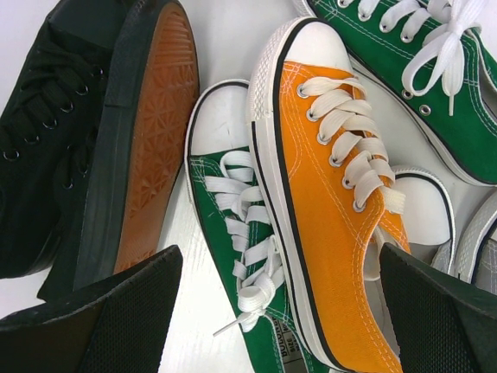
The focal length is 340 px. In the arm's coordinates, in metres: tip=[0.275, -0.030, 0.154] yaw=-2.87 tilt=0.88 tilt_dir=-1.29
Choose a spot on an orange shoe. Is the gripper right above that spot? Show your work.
Orange shoe: pixel (325, 175)
Going straight down, the gripper lands at: (280, 236)
Gap right in the picture ≈ 0.028 m
Gap up in the picture ≈ 0.040 m
Picture right, in the arm's axes = (cos(yaw), sin(yaw)) = (cos(-2.87), sin(-2.87)) = (-0.963, -0.268)
Picture up, in the arm's axes = (-sin(yaw), cos(yaw)) = (0.268, -0.963)
Move = gap right × picture right + gap up × picture up = 0.028 × (-0.963, -0.268) + 0.040 × (0.268, -0.963) = (-0.016, -0.046) m
New position = tip + move = (0.275, -0.030) + (-0.016, -0.046) = (0.259, -0.076) m
Distance to move = √((-0.016)² + (-0.046)²) = 0.049 m
Lined up (within 0.02 m)? 0.049 ≥ 0.02, so no
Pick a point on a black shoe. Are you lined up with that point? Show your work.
Black shoe: pixel (116, 181)
Going straight down, the gripper lands at: (280, 236)
Gap right in the picture ≈ -0.101 m
Gap up in the picture ≈ 0.035 m
Picture right, in the arm's axes = (cos(yaw), sin(yaw)) = (cos(-2.87), sin(-2.87)) = (-0.963, -0.268)
Picture up, in the arm's axes = (-sin(yaw), cos(yaw)) = (0.268, -0.963)
Move = gap right × picture right + gap up × picture up = -0.101 × (-0.963, -0.268) + 0.035 × (0.268, -0.963) = (0.107, -0.007) m
New position = tip + move = (0.275, -0.030) + (0.107, -0.007) = (0.382, -0.037) m
Distance to move = √(0.107² + (-0.007)²) = 0.107 m
Lined up (within 0.02 m)? 0.107 ≥ 0.02, so no
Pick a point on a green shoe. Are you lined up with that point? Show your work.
Green shoe: pixel (496, 138)
Going straight down, the gripper lands at: (280, 236)
Gap right in the picture ≈ 0.147 m
Gap up in the picture ≈ 0.066 m
Picture right, in the arm's axes = (cos(yaw), sin(yaw)) = (cos(-2.87), sin(-2.87)) = (-0.963, -0.268)
Picture up, in the arm's axes = (-sin(yaw), cos(yaw)) = (0.268, -0.963)
Move = gap right × picture right + gap up × picture up = 0.147 × (-0.963, -0.268) + 0.066 × (0.268, -0.963) = (-0.124, -0.103) m
New position = tip + move = (0.275, -0.030) + (-0.124, -0.103) = (0.151, -0.133) m
Distance to move = √((-0.124)² + (-0.103)²) = 0.161 m
Lined up (within 0.02 m)? 0.161 ≥ 0.02, so no
